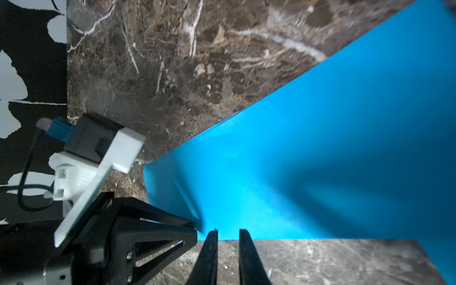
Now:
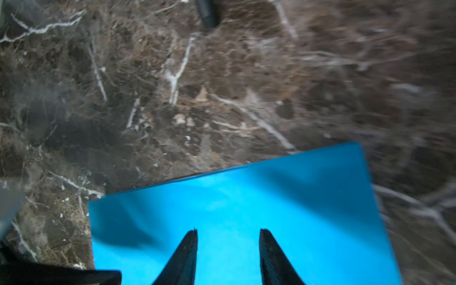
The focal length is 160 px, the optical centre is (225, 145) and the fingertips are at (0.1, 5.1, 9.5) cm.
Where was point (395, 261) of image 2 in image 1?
out of view
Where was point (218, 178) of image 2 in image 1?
[237, 120]
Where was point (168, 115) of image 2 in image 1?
[190, 69]
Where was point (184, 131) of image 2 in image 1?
[205, 81]
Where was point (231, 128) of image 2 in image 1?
[253, 61]
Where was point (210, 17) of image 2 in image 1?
out of view
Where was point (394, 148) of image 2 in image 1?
out of view
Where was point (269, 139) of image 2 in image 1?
[300, 60]
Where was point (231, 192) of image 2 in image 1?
[250, 131]
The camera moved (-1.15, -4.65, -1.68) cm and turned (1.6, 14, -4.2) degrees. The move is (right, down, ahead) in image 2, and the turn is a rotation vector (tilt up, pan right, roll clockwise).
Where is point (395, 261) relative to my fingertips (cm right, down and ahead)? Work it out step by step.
Same point in image 1: out of view, so can't triangulate
Depth ≈ 11.6 cm
Right of the camera ≈ 12.4 cm
Down from the camera ≈ 7.8 cm
From the fingertips = (right, down, depth) - fingertips = (12.4, 7.8, 11.6) - (0.1, 5.1, 9.5) = (12.3, 2.7, 2.1) cm
Is that point where the fingertips would close? no
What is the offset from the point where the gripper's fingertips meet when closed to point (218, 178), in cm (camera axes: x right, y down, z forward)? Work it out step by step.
Same point in image 1: (237, 120)
Lens distortion: small, but non-square pixels can throw off triangulation
Depth ≈ 16.2 cm
Right of the camera ≈ -0.7 cm
Down from the camera ≈ 3.1 cm
From the fingertips = (right, down, depth) - fingertips = (-0.7, 3.1, 16.2) - (0.1, 5.1, 9.5) = (-0.8, -2.0, 6.7) cm
Is that point where the fingertips would close? no
